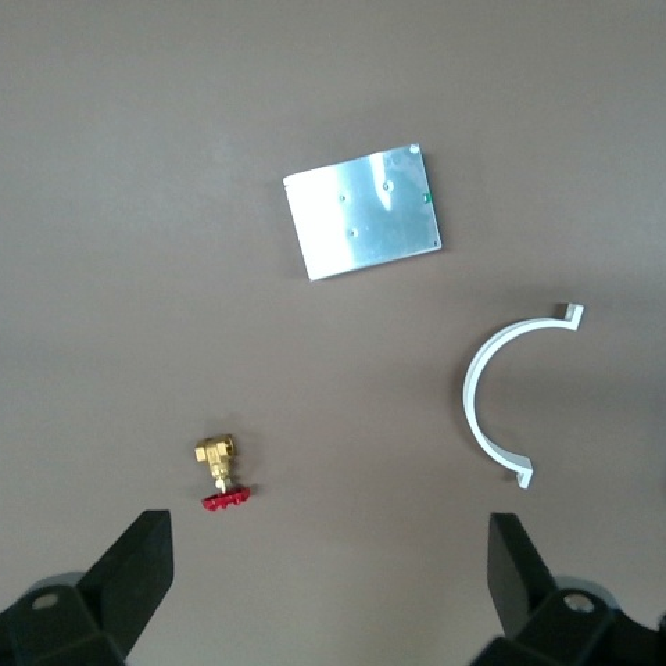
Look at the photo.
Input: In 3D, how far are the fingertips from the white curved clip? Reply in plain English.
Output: Distance from the claw tips to the white curved clip is estimated at 43.5cm.
